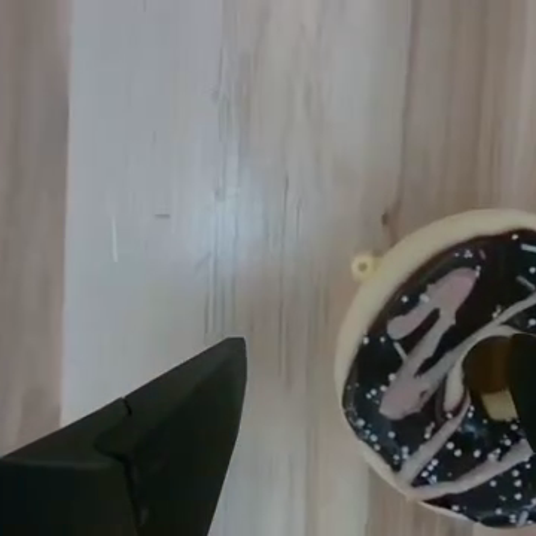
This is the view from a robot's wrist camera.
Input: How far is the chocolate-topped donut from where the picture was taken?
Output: about 117 millimeters
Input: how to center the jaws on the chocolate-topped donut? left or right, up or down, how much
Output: right 34 millimeters, up 14 millimeters
